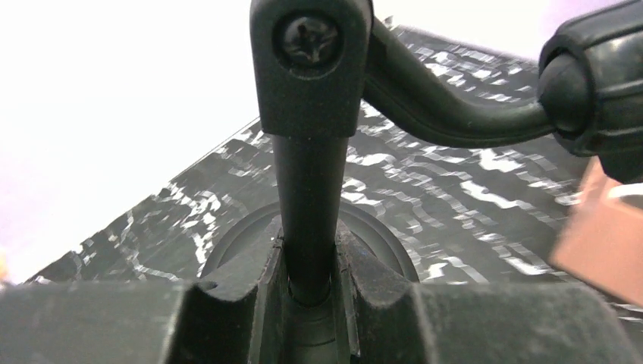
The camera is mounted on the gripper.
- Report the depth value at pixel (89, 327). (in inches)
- Somewhere near 1.2 in.
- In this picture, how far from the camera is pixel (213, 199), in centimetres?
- It's roughly 38.1 cm from the lens.
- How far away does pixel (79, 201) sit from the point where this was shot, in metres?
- 0.357 m from the camera.
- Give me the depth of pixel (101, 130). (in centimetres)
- Maybe 34.4 cm.
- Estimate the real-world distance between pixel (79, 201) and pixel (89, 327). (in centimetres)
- Estimated: 40.5 cm.
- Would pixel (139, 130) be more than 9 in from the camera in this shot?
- Yes.
